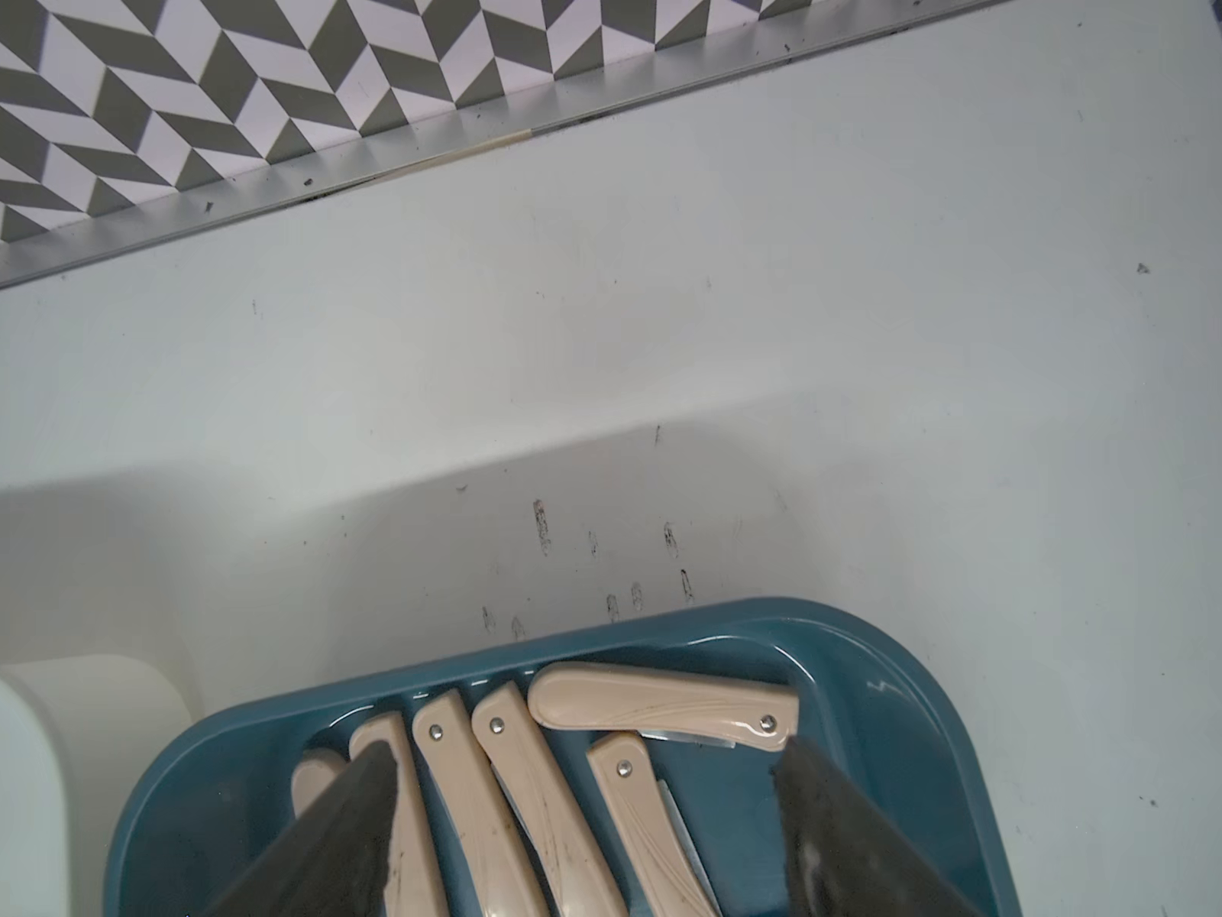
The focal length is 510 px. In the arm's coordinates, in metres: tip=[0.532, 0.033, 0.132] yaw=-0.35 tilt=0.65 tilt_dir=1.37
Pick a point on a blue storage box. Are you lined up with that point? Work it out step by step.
Blue storage box: pixel (901, 684)
Where the gripper would land if lowered vertically: (584, 665)
Error right in the image ≈ 0.088 m
Error up in the image ≈ 0.006 m (measured in the arm's xy plane; from this camera angle, the point appears below the landing spot)
Image right, in the arm's axes = (cos(yaw), sin(yaw)) = (cos(-0.35), sin(-0.35)) = (0.939, -0.343)
Image up, in the arm's axes = (-sin(yaw), cos(yaw)) = (0.343, 0.939)
Move = error right · image right + error up · image up = 0.088 · (0.939, -0.343) + 0.006 · (0.343, 0.939) = (0.085, -0.025) m
Target = tip + move = (0.532, 0.033) + (0.085, -0.025) = (0.617, 0.008) m
Distance to move = √(0.085² + (-0.025)²) = 0.089 m
Lined up (within 0.02 m)? 0.089 ≥ 0.02, so no
